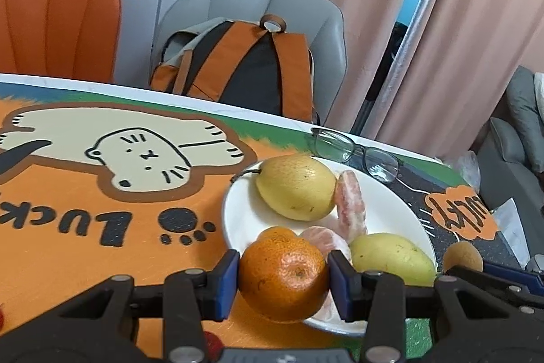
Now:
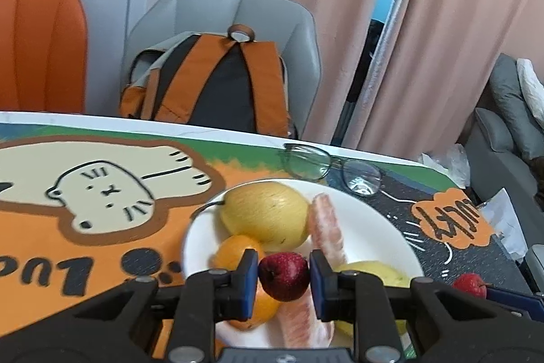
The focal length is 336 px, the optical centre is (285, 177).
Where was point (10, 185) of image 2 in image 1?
[49, 143]
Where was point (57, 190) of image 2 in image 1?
[97, 151]
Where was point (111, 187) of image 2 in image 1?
[150, 152]
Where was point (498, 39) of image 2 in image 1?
[517, 51]
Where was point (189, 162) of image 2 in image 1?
[223, 136]
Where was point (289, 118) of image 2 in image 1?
[313, 108]
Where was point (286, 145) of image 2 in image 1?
[313, 130]
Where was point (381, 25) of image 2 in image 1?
[404, 28]
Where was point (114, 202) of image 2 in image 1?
[153, 165]
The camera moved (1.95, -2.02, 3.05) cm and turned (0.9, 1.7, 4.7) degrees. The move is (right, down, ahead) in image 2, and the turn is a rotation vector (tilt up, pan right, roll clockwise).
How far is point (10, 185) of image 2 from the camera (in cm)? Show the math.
Match in image 1: (49, 143)
Lens distortion: too large to triangulate
Estimated depth ≈ 27.7 cm
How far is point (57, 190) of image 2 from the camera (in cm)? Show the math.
Match in image 1: (97, 151)
Lens distortion: too large to triangulate
Estimated depth ≈ 29.5 cm
